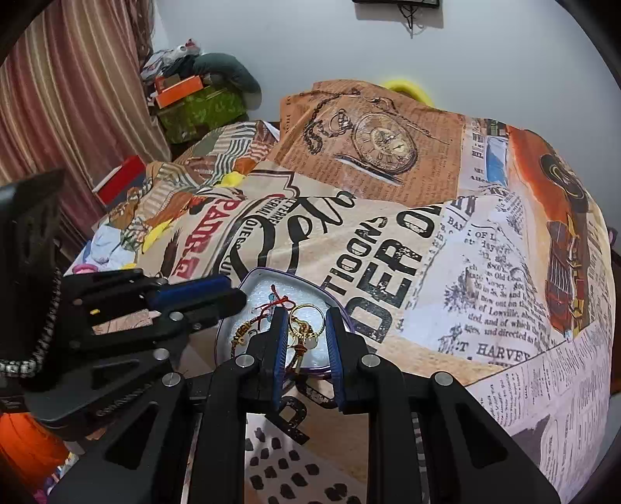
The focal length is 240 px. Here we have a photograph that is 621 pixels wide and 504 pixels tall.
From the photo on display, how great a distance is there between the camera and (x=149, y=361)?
0.078 metres

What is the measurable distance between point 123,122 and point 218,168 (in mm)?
1099

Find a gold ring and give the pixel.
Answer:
(309, 322)

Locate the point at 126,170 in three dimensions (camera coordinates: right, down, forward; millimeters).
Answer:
(-813, -395, 835)

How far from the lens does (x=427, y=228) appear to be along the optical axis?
8.56 inches

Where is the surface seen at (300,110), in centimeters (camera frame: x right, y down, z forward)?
(-0.5, -29.9, 42.6)

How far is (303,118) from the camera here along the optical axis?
40.4cm

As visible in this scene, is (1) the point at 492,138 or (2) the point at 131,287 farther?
(1) the point at 492,138

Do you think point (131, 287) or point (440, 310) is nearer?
point (131, 287)

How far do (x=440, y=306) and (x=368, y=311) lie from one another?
62mm

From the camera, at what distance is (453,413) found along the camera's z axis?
48 mm

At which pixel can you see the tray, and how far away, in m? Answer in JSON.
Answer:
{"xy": [272, 276], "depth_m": 0.192}

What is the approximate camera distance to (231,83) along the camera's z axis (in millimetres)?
1176

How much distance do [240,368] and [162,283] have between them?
0.095 meters

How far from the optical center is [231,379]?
0.068 m

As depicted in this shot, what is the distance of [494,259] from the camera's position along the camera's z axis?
7.20 inches

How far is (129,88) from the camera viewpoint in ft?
3.205

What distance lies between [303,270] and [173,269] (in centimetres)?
14.7

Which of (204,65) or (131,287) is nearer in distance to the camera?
(131,287)
